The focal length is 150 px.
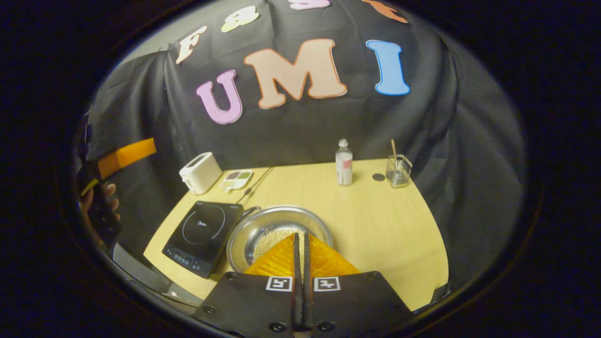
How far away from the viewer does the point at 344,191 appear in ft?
1.80

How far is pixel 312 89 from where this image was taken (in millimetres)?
522

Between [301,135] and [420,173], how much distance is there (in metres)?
0.73

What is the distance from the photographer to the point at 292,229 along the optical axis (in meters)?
0.41

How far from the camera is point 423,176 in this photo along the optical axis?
27.17 inches

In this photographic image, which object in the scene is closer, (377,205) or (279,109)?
(377,205)

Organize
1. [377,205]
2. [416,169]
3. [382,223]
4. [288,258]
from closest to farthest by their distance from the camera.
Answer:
1. [288,258]
2. [382,223]
3. [377,205]
4. [416,169]

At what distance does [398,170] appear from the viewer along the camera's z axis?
18.50 inches

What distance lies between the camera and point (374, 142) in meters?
0.63

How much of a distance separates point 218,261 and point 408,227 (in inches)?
22.77

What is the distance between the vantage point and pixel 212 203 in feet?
1.66

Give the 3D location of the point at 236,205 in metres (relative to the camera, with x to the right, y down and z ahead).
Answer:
(-0.228, 0.132, 0.490)

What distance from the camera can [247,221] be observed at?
381 mm

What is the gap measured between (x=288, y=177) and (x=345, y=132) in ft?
1.14

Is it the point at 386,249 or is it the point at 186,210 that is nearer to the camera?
the point at 386,249

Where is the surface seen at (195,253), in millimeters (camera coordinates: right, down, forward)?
(-313, 270, 301)

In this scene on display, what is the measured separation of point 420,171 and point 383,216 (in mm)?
538
